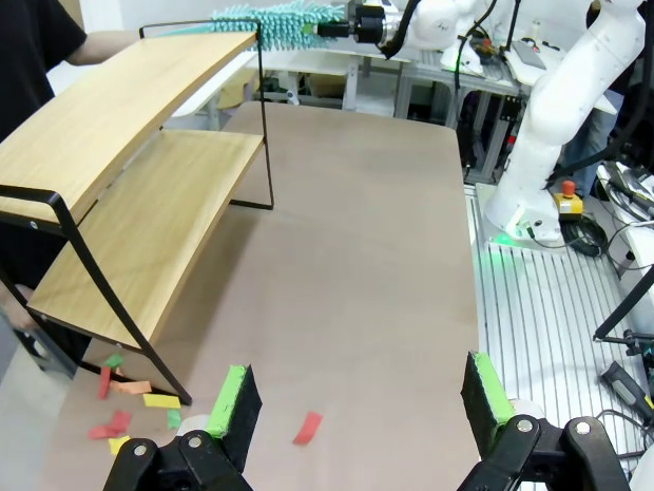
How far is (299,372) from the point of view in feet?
1.67

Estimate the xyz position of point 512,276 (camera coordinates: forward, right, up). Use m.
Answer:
(0.830, 0.436, -0.071)

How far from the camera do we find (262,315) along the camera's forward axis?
0.57m

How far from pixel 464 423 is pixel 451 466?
63 mm

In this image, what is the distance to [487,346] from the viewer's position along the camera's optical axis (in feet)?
2.30

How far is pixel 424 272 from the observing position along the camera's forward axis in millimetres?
639

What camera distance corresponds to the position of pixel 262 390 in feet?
1.60

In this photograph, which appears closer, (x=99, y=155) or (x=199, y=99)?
(x=99, y=155)

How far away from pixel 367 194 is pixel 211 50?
43.8 centimetres

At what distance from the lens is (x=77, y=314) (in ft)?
1.21

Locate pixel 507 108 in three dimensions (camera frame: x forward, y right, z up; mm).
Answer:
(1815, 970, 745)

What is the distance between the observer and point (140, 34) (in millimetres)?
497

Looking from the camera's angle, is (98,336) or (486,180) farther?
(486,180)

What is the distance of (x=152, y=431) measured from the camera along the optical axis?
0.43 metres

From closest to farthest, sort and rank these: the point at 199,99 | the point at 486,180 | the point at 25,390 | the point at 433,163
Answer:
the point at 433,163 → the point at 199,99 → the point at 25,390 → the point at 486,180

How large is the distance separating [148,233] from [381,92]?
81.07 inches

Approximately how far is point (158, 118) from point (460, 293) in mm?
518

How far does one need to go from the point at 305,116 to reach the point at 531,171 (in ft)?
1.94

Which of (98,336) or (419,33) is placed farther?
(419,33)

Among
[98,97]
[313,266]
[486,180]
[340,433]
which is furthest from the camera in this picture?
[486,180]

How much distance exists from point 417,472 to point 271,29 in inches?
32.16

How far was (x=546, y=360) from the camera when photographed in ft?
2.21

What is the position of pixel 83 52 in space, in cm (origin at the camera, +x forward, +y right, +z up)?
(60.5, -50.3, 40.1)
